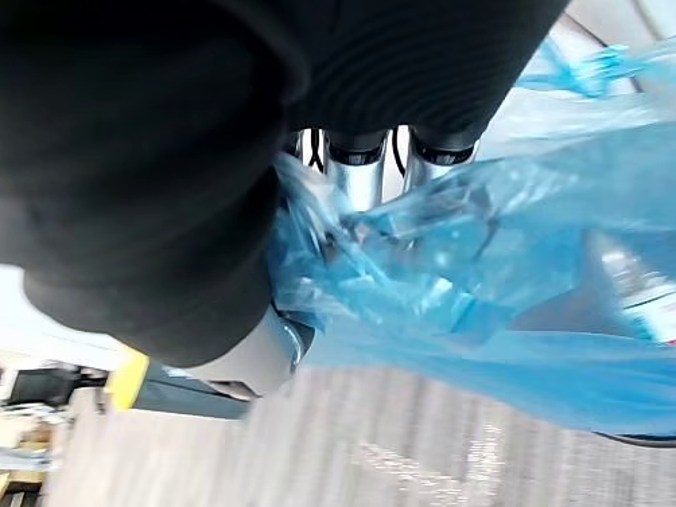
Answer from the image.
<question>Estimate depth: the surface at [598, 467]. Use millimetres.</question>
<answer>Maybe 541 mm.</answer>
<question>How far from the camera would you say the surface at [108, 270] is? Use millimetres.</question>
<answer>It's 57 mm away.</answer>
<question>Would you say the surface at [498, 125] sits under 200 mm away from the camera? Yes or no?</question>
<answer>yes</answer>
<question>Camera-to-surface at [364, 77] range? Use millimetres.</question>
<answer>Close to 65 mm.</answer>
<question>Please tell me the depth of the surface at [354, 116] as seen from the camera. Use millimetres.</question>
<answer>I'd estimate 75 mm.</answer>
<question>What distance is the surface at [334, 194] from the camera at? Use millimetres.</question>
<answer>Roughly 110 mm from the viewpoint.</answer>
<question>In this picture, how far from the camera is the surface at [595, 167]? Use millimetres.</question>
<answer>That's 115 mm.</answer>
<question>In three-dimensional space, how far apart are the surface at [354, 116] and the surface at [498, 125]? Use millimetres.</question>
<answer>It's about 72 mm.</answer>
